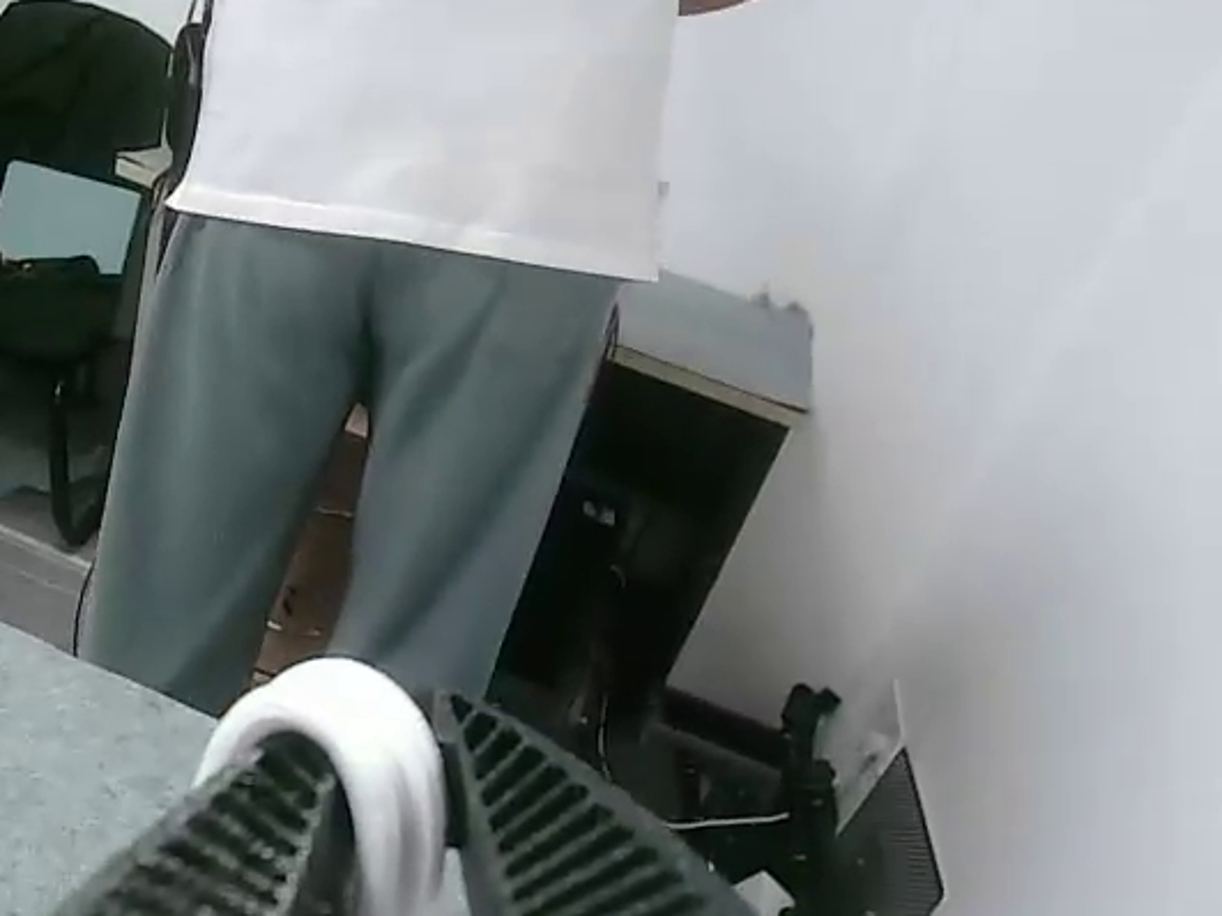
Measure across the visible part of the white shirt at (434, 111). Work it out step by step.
Actual size ≈ 34.3 cm
Edges: (205, 94), (659, 129)
Apparent size = √((659 - 205)² + (129 - 94)²) = 455 px
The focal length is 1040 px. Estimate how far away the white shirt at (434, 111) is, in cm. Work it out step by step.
Distance = focal length × actual size / apparent size = 1040 × 34.3 / 455 = 78.4 cm
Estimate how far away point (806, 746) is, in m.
1.67
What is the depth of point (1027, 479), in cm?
129.3
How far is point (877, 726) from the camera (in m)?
1.51
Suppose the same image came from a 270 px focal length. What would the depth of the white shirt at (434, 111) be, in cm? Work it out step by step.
Distance = focal length × actual size / apparent size = 270 × 34.3 / 455 = 20.4 cm
